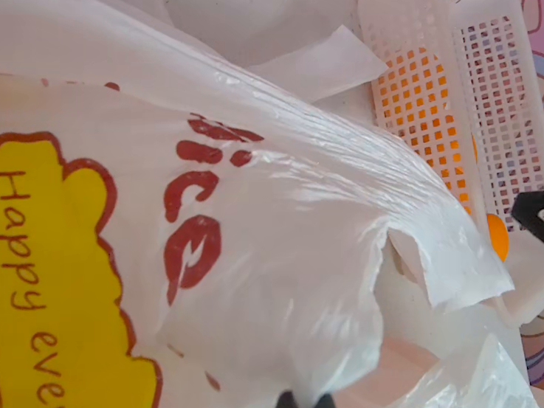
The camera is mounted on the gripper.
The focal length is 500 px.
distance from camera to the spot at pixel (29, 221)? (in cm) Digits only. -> 19.7
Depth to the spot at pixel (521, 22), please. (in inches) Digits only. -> 22.7
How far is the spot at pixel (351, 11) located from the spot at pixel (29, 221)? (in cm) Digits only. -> 39.1
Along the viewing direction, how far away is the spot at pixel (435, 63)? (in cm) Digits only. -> 42.5
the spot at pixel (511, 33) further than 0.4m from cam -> Yes.
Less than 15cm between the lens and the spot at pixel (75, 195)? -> No.
